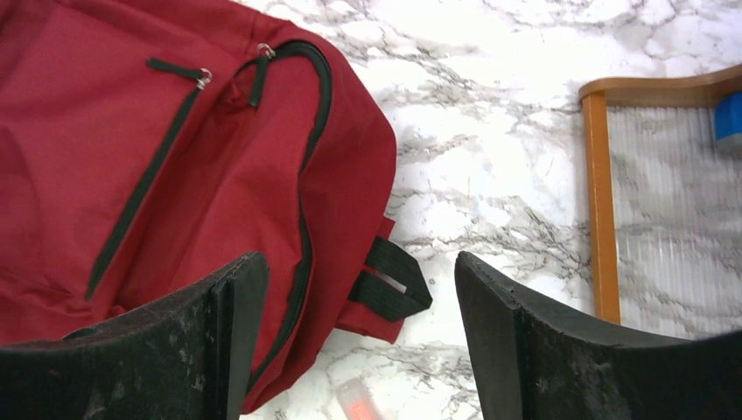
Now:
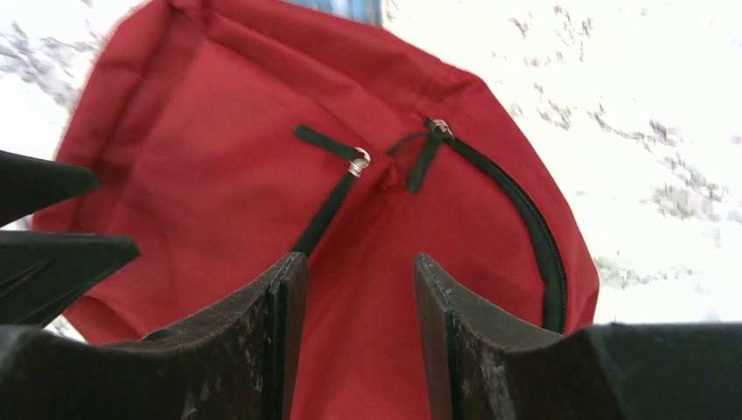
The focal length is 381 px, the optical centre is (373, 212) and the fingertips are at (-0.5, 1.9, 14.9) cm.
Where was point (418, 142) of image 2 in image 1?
[252, 67]
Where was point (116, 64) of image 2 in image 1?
out of view
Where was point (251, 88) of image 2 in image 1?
[104, 40]
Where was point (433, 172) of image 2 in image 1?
[266, 86]
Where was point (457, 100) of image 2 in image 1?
[277, 38]
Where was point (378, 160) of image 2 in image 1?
[220, 78]
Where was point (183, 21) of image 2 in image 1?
out of view
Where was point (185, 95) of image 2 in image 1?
[42, 49]
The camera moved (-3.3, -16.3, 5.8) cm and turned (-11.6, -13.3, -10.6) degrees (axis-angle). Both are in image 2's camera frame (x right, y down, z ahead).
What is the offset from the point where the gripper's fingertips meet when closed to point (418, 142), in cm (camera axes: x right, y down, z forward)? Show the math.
Same point in image 1: (252, 67)
Lens distortion: small
Corrected for the turn = (252, 67) rotated by (11.6, 13.3, 10.6) degrees = (374, -36)
Shift in y = -36 − 142 = -178 px
Pixels from centre = -36 − 212 = -248 px
Depth = (focal length × move down − pixels from centre × move ahead) ÷ shift = (381 × (-16.3) − (-248) × 5.8) ÷ (-178) = (-6210.3 − (-1438.4)) ÷ (-178) = -4771.9 ÷ (-178) = 26.8 cm
Right of the camera = (x − centre x) × depth ÷ focal length = (418 − 373) × 26.8 ÷ 381 = 3.2 cm
Down from the camera = (y − centre y) × depth ÷ focal length = (142 − 212) × 26.8 ÷ 381 = -4.9 cm
From the fingertips = (right, down, depth) − fingertips = (3.2, -4.9, 26.8) − (-0.5, 1.9, 14.9) = (3.7, -6.8, 11.9) cm
Would closing now pinch that exact spot? no
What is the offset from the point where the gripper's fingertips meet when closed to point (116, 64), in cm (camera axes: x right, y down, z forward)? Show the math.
Same point in image 1: out of view, so can't triangulate
Estimated depth ≈ 26.6 cm
Right of the camera ≈ -18.2 cm
Down from the camera ≈ -10.5 cm
From the fingertips = (right, down, depth) − fingertips = (-18.2, -10.5, 26.6) − (-0.5, 1.9, 14.9) = (-17.7, -12.4, 11.7) cm
Would closing now pinch that exact spot? no
